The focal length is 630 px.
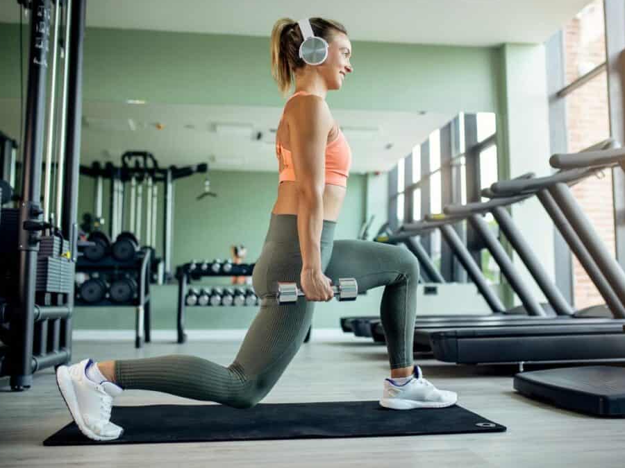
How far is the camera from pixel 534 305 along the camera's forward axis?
4601mm

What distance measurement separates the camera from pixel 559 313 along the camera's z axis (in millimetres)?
4376

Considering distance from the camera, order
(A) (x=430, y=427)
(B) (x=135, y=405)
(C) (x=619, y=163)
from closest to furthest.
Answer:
1. (A) (x=430, y=427)
2. (B) (x=135, y=405)
3. (C) (x=619, y=163)

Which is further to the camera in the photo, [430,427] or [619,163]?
[619,163]

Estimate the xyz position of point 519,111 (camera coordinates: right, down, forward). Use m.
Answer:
(2.11, -1.25, 6.35)

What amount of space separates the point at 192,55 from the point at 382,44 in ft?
6.18

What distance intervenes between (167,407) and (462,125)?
16.2ft

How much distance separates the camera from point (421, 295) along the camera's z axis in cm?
636

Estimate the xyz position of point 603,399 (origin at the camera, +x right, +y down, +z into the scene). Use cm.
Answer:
(89, 50, 189)

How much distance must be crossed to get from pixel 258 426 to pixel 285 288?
1.61 feet

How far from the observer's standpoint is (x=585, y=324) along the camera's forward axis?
10.3 feet

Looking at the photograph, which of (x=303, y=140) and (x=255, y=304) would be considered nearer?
(x=303, y=140)

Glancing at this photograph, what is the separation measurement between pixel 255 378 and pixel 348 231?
16.1ft

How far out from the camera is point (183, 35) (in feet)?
19.8

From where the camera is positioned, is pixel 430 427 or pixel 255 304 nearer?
pixel 430 427

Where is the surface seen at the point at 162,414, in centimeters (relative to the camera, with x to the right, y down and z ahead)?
(-49, 59, 206)

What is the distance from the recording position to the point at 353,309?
21.2 ft

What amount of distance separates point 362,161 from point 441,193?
906 mm

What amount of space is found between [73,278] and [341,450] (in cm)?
247

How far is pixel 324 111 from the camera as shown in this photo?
1.67 m

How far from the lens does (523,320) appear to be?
3.96 metres

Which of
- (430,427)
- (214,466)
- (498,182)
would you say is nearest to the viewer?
(214,466)

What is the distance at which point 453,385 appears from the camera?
110 inches
